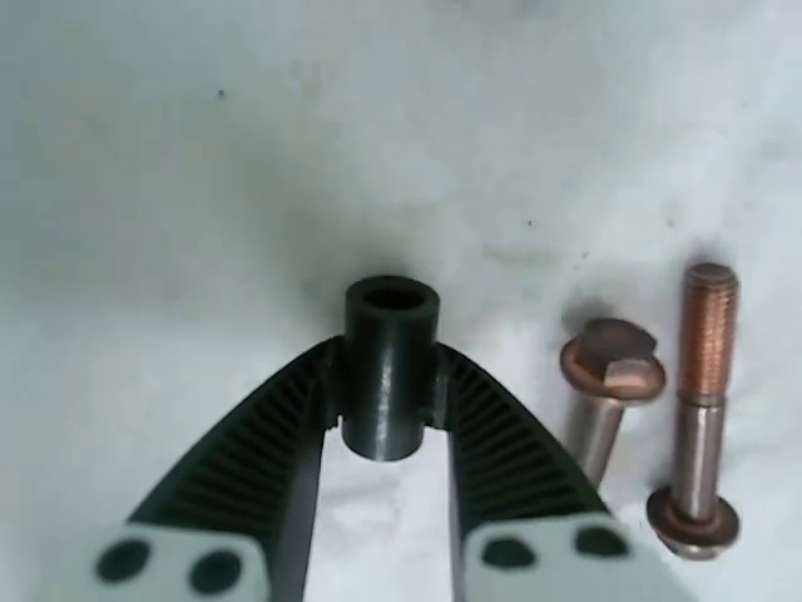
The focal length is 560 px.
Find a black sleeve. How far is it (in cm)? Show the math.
Pixel: (390, 364)
Endpoints: (386, 276), (386, 460)
Size in the image = 460 − 276 = 184 px
Physical size ≈ 4.2 cm
Distance = focal length × physical size / size in the image = 560 × 4.2 / 184 = 12.8 cm
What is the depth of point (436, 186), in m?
0.128
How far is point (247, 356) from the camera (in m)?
0.145
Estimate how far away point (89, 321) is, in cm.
14.0
